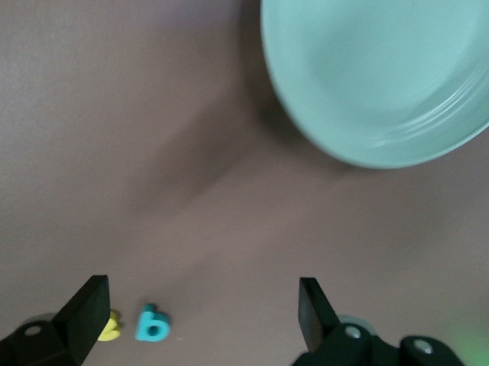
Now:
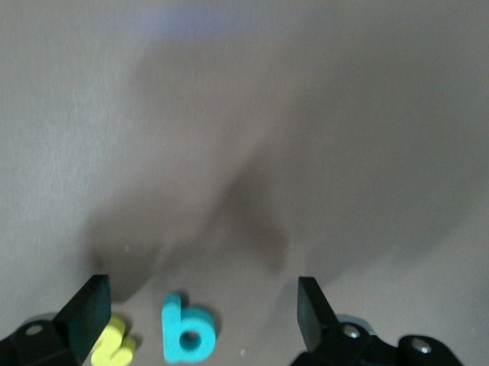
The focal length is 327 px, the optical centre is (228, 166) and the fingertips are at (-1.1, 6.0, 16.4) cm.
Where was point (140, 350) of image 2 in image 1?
[123, 331]
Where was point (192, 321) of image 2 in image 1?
[158, 321]
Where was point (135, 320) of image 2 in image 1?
[124, 314]
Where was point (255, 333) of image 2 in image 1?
[191, 329]
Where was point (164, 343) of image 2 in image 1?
[137, 330]
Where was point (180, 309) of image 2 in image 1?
[153, 314]
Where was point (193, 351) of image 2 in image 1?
[154, 335]
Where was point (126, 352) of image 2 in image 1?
[116, 332]
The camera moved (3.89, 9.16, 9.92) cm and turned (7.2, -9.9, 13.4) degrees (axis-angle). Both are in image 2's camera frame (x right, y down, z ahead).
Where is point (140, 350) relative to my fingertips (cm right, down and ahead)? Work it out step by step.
In image 1: (123, 331)
Lens distortion: small
Corrected for the turn = (123, 331) rotated by (-7.2, 9.9, -13.4) degrees = (224, 395)
Shift in x = 224 − 140 = 84 px
Pixels from centre = 224 − 228 = -4 px
Depth = (focal length × move right − pixels from centre × move ahead) ÷ shift = (327 × 3.89 − (-4) × 9.92) ÷ 84 = (1272.03 − (-39.68)) ÷ 84 = 1311.71 ÷ 84 = 15.6 cm
Right of the camera = (x − centre x) × depth ÷ focal length = (140 − 228) × 15.6 ÷ 327 = -4.2 cm
Down from the camera = (y − centre y) × depth ÷ focal length = (350 − 166) × 15.6 ÷ 327 = 8.8 cm
Offset = (right, down, depth) − fingertips = (-4.2, 8.8, 15.6) − (-1.1, 6.0, 16.4) = (-3.1, 2.8, -0.8) cm
Between the fingers? no
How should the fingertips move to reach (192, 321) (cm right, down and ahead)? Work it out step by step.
In image 1: (158, 321)
Lens distortion: small
Corrected for the turn = (158, 321) rotated by (-7.2, 9.9, -13.4) degrees = (257, 378)
Shift in x = 257 − 192 = 65 px
Pixels from centre = 257 − 228 = 29 px
Depth = (focal length × move right − pixels from centre × move ahead) ÷ shift = (327 × 3.89 − 29 × 9.92) ÷ 65 = (1272.03 − 287.68) ÷ 65 = 984.35 ÷ 65 = 15.1 cm
Right of the camera = (x − centre x) × depth ÷ focal length = (192 − 228) × 15.1 ÷ 327 = -1.7 cm
Down from the camera = (y − centre y) × depth ÷ focal length = (321 − 166) × 15.1 ÷ 327 = 7.2 cm
Offset = (right, down, depth) − fingertips = (-1.7, 7.2, 15.1) − (-1.1, 6.0, 16.4) = (-0.6, 1.2, -1.3) cm
Between the fingers? maybe
